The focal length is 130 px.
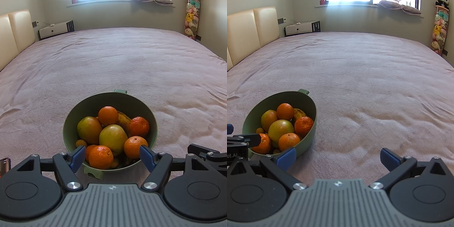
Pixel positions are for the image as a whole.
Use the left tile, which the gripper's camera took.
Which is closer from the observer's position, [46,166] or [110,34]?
[46,166]

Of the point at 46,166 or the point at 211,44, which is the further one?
the point at 211,44

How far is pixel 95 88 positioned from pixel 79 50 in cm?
49.1

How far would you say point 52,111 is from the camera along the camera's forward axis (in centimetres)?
39.8

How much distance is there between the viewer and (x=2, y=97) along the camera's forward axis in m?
0.494

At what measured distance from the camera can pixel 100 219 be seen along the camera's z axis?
0.039 m

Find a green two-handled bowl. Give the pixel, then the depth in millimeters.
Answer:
[91, 104], 328 millimeters

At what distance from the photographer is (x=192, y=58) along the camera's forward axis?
2.253 feet

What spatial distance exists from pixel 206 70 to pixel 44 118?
0.832 meters

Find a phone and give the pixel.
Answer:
(2, 168)

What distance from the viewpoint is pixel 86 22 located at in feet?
5.971

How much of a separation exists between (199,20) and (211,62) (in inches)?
75.18

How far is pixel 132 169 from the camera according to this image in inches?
10.53

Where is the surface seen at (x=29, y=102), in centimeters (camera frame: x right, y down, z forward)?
(-33.4, -4.5, 44.1)

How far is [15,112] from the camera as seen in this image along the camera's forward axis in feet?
1.341

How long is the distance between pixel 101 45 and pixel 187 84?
2.152 feet

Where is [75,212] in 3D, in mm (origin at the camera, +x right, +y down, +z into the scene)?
(-16, 41, 41)

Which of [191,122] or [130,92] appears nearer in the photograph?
[191,122]

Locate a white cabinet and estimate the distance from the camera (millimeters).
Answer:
(55,31), 1540 millimeters

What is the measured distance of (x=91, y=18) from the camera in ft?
5.841
